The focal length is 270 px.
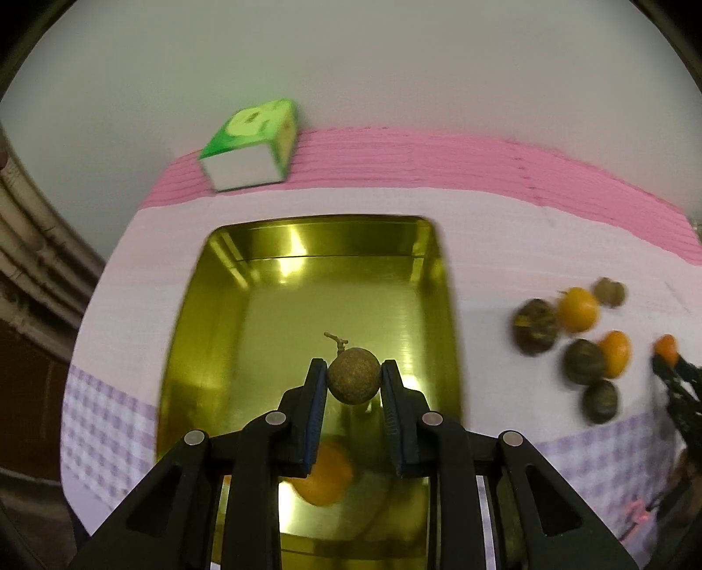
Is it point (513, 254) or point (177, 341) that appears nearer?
point (177, 341)

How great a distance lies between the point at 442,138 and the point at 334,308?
0.941 feet

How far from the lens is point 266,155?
0.833ft

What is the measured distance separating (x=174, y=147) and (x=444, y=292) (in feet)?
1.641

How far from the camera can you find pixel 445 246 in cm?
22.5

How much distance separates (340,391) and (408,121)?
367mm

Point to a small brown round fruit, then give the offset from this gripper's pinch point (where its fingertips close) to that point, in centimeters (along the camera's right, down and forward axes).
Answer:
(353,380), offset (0.1, 0.1, -1.9)

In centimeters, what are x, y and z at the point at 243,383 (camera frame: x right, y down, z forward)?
(-7.9, 6.4, 18.0)

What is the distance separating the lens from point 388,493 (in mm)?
139

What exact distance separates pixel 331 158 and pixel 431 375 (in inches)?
10.72

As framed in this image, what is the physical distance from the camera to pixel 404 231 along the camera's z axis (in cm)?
19.0

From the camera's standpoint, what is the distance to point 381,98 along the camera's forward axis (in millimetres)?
292

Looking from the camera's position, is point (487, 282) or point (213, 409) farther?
point (487, 282)

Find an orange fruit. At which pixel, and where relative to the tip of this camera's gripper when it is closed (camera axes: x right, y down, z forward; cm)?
(323, 478), offset (-1.5, 6.4, -0.8)

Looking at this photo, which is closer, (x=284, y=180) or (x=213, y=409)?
(x=213, y=409)

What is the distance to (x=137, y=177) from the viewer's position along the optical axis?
0.401 metres

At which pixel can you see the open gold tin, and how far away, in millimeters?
(211, 307), 194 millimeters

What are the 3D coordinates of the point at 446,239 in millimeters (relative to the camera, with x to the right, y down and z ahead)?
(86, -52, 229)

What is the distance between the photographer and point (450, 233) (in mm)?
231

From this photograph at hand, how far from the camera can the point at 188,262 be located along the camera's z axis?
240mm
